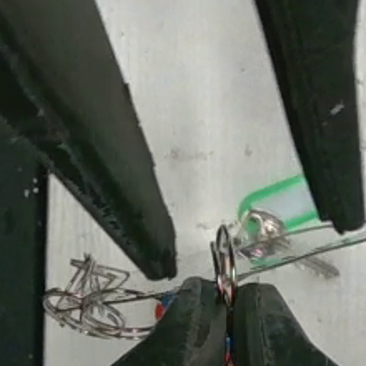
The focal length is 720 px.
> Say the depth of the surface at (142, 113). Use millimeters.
351 mm
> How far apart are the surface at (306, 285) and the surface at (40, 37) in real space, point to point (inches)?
10.3 in
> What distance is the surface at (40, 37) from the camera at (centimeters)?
9.8 cm
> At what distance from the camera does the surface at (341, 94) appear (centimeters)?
10.3 cm
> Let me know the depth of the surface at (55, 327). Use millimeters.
350 mm
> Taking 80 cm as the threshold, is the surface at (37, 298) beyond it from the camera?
no
